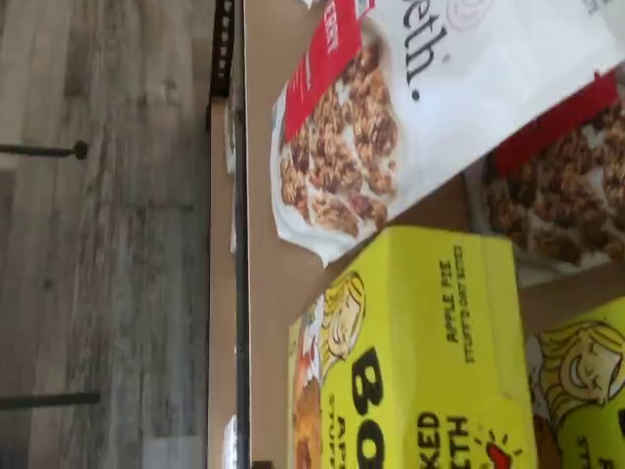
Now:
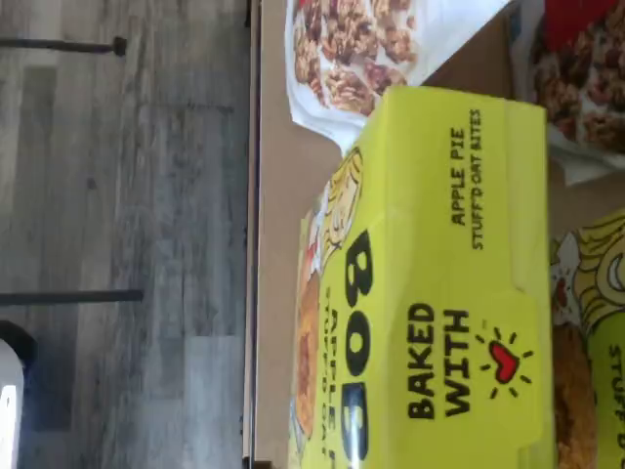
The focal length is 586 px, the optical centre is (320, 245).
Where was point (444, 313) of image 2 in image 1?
[447, 419]
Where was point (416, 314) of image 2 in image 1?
[424, 421]
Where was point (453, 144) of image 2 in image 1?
[443, 274]
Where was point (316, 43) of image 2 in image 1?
[304, 173]
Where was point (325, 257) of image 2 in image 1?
[325, 366]
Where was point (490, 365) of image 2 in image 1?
[488, 464]
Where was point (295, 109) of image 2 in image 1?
[281, 227]
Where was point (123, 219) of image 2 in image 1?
[81, 318]
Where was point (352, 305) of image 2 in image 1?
[361, 414]
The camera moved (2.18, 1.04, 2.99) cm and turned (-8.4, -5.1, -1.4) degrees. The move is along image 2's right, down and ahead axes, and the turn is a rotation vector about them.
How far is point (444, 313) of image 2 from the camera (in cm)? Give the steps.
In image 1: (447, 419)
Lens distortion: small
Without the rotation = (447, 419) rotated by (8.4, 5.1, 1.4) degrees = (495, 335)
Disparity in x = 495 - 444 = 51 px
Pixels from centre = 495 - 320 = 175 px
Depth = (focal length · move right - pixels from centre · move ahead) / disparity = (586 · 2.18 - 175 · 2.99) / 51 = (1277.48 - 523.25) / 51 = 754.23 / 51 = 14.8 cm
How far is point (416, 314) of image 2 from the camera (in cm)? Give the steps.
In image 1: (424, 421)
Lens distortion: small
Without the rotation = (424, 421) rotated by (8.4, 5.1, 1.4) degrees = (471, 336)
Disparity in x = 471 - 416 = 55 px
Pixels from centre = 471 - 320 = 151 px
Depth = (focal length · move right - pixels from centre · move ahead) / disparity = (586 · 2.18 - 151 · 2.99) / 55 = (1277.48 - 451.49) / 55 = 825.99 / 55 = 15.0 cm
